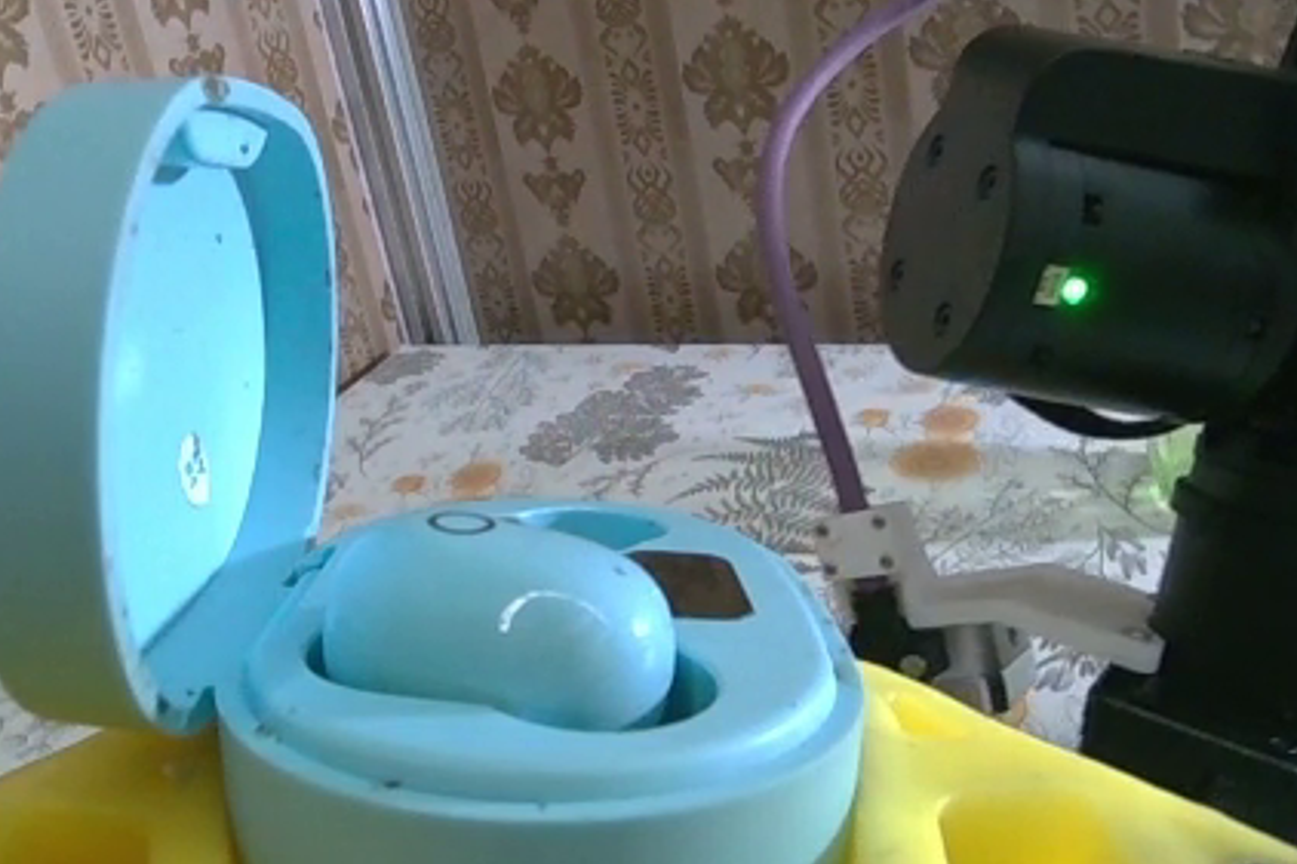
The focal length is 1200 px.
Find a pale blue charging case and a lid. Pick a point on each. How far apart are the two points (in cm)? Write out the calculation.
Pale blue charging case: at (551, 828), depth ≈ 6.5 cm
Lid: at (106, 398), depth ≈ 6.8 cm
Difference in the image plane ≈ 3.4 cm
Depth difference = 6.8 − 6.5 = 0.3 cm
Straight-line distance = √(difference in the image plane² + depth difference²) = √(3.4² + 0.3²) = 3.4 cm
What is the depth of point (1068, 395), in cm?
22.3
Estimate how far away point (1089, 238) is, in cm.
21.0
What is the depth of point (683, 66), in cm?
75.9
